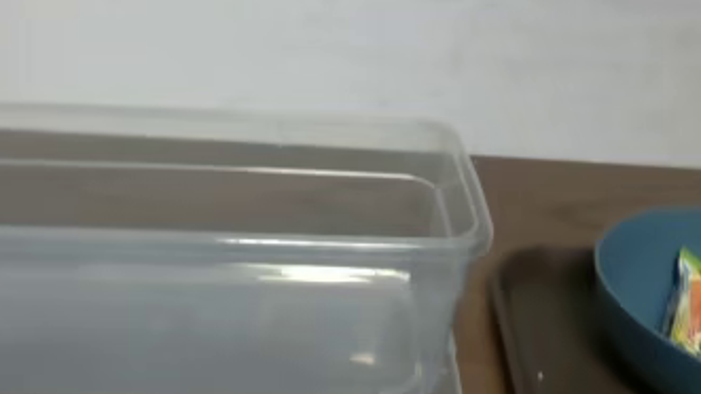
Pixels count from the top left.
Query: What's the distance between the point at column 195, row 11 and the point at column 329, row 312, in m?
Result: 0.347 metres
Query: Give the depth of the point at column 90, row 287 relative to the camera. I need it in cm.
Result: 28.6 centimetres
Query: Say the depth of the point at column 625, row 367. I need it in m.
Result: 0.365 metres
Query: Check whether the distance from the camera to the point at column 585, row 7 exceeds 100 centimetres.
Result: nope
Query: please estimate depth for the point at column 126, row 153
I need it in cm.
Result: 38.7 centimetres
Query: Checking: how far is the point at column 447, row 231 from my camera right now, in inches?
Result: 13.4 inches
